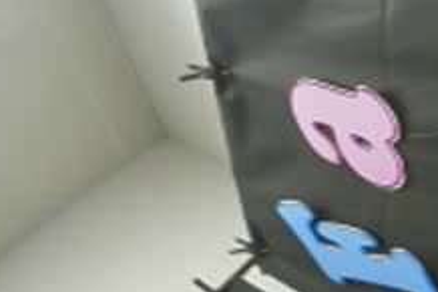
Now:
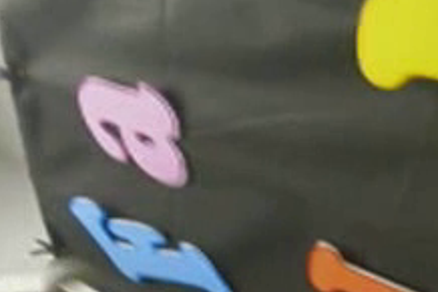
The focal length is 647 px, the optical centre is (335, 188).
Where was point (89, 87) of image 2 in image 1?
[302, 88]
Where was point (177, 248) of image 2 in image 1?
[388, 253]
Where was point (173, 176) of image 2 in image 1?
[389, 180]
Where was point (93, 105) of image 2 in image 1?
[306, 106]
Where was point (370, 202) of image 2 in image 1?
out of view
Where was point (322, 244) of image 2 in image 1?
out of view
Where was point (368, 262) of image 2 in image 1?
out of view
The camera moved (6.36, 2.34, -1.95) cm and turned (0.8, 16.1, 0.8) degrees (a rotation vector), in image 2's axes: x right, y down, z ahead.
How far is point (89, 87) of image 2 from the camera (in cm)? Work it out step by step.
Same point in image 1: (302, 88)
Lens distortion: too large to triangulate
Depth ≈ 104.3 cm
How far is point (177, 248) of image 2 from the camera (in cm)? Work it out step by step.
Same point in image 1: (388, 253)
Lens distortion: too large to triangulate
Depth ≈ 126.8 cm
